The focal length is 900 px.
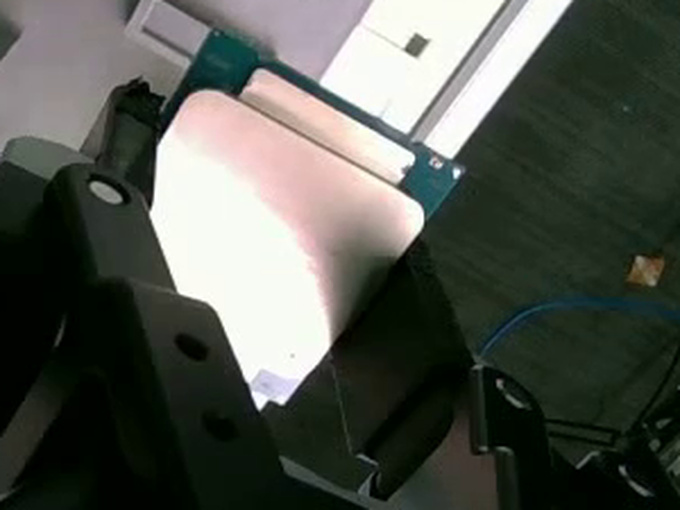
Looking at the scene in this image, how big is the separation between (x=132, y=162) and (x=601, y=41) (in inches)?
46.58

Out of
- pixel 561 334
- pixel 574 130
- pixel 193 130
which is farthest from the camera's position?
pixel 561 334

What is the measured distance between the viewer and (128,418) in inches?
3.16

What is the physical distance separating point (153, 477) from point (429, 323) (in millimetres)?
74

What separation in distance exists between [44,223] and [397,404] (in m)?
0.060

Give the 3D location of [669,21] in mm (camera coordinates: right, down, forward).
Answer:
(413, -297, 1229)

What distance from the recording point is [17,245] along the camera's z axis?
4.14 inches

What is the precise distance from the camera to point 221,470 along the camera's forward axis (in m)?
0.074

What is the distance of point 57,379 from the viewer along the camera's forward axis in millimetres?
94

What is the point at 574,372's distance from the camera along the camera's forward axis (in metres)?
1.469

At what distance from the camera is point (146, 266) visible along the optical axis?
102mm

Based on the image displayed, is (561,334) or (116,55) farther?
(561,334)

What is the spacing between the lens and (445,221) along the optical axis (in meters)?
1.329

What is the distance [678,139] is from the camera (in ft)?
4.287

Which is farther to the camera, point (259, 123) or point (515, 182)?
point (515, 182)

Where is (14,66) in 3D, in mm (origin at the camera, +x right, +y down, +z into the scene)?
(-125, -73, 333)

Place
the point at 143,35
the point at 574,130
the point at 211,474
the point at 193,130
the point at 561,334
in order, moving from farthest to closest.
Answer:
the point at 561,334, the point at 574,130, the point at 143,35, the point at 193,130, the point at 211,474

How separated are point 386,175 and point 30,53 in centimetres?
22.3

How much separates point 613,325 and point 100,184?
139.5 centimetres

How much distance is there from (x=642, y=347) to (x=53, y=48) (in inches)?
50.29

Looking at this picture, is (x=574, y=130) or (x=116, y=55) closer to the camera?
(x=116, y=55)

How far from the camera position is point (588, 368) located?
146.9 cm

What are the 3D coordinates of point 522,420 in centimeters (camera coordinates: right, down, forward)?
(2.3, 2.1, 12.1)
